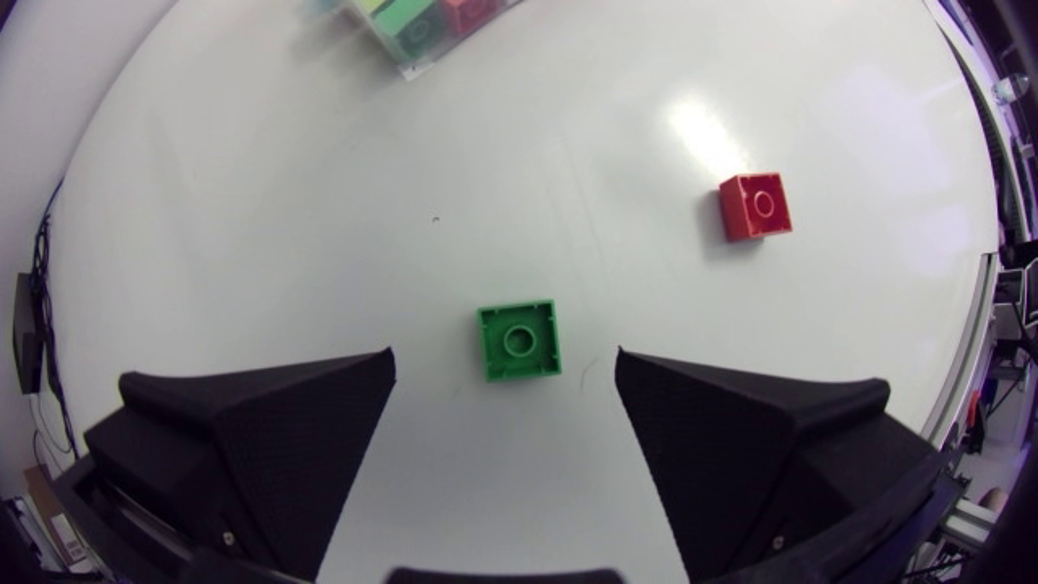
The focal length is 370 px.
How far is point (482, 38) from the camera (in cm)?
18.4
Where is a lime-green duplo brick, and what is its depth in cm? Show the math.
Position in the image: (516, 325)
Endpoints: (482, 345), (556, 336)
Size in pixels = √((556 - 482)² + (345 - 336)²) = 75 px
Physical size ≈ 3.2 cm
Distance = focal length × physical size / size in pixels = 370 × 3.2 / 75 = 15.8 cm
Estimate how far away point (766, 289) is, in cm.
16.5
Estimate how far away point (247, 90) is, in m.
0.192
